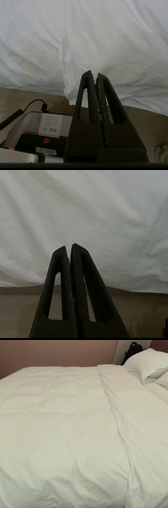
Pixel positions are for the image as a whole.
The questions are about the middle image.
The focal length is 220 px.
how far apart the surface at column 127, row 287 and the surface at column 25, row 182
[1] 11 cm
[2] 28 cm
[3] 17 cm
[4] 7 cm
2
Depth estimate for the surface at column 25, row 182, please.
[1] 23 cm
[2] 34 cm
2
How far off is the surface at column 44, row 212 from whoever took this picture?
[1] 35 cm
[2] 56 cm
1
Would you say the surface at column 3, row 267 sits under 20 cm away from the camera?
[1] Yes
[2] No
2
